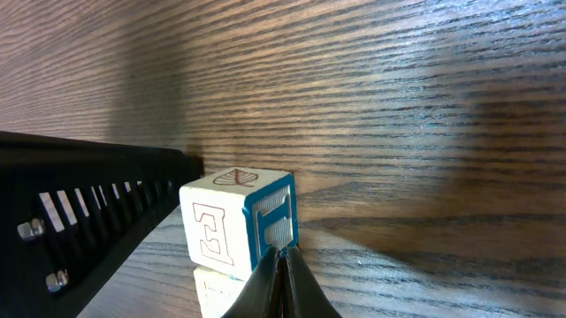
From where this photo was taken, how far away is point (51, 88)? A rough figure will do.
Point (51, 88) sits about 21cm away.
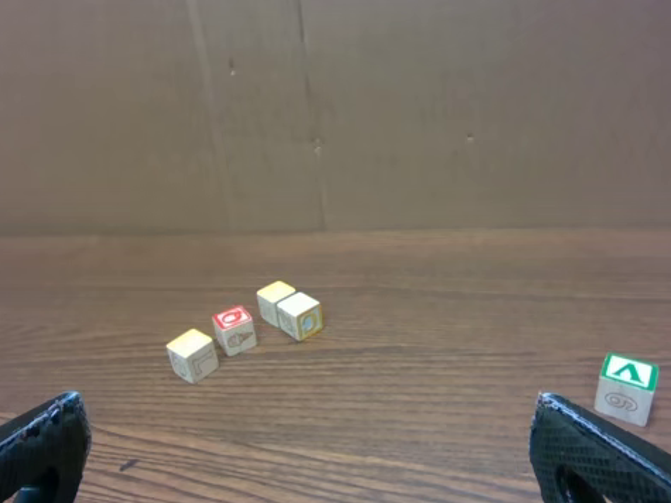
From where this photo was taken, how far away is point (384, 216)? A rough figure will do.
Point (384, 216) sits about 62cm away.
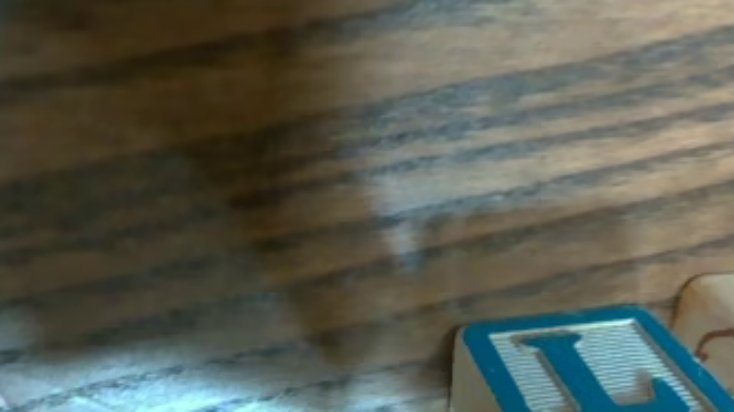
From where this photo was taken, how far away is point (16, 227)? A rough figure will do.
Point (16, 227) sits about 9cm away.
